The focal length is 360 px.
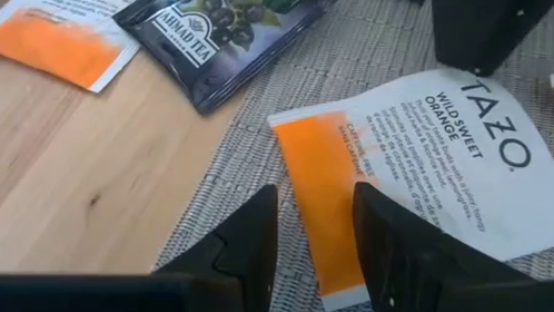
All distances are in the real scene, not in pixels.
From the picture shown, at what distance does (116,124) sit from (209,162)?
0.04 metres

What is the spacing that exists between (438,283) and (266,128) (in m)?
0.07

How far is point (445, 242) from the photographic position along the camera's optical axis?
7.3cm

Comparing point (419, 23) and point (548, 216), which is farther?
point (419, 23)

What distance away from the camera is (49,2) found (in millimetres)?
146

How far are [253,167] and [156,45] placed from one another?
6.0 centimetres

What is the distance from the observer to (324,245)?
0.338 feet

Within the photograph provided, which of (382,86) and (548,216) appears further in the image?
(382,86)

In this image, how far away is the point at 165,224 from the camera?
0.350 ft

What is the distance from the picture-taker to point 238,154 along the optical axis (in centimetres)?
11.5

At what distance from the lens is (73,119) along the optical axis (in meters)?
0.12

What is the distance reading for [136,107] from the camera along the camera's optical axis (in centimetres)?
12.5

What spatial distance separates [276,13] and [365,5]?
0.04 m

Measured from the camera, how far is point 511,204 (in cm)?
10.4

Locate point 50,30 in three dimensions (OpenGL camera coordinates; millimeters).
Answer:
(-88, 49, -139)

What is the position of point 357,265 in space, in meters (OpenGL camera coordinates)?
(0.022, -0.030, -0.100)

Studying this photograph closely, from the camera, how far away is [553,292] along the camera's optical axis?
0.04m

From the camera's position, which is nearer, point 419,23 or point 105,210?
point 105,210

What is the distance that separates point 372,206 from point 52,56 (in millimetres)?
127

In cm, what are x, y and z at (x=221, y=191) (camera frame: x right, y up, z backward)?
(-1.7, -1.1, -11.1)

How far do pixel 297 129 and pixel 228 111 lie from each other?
0.96 inches
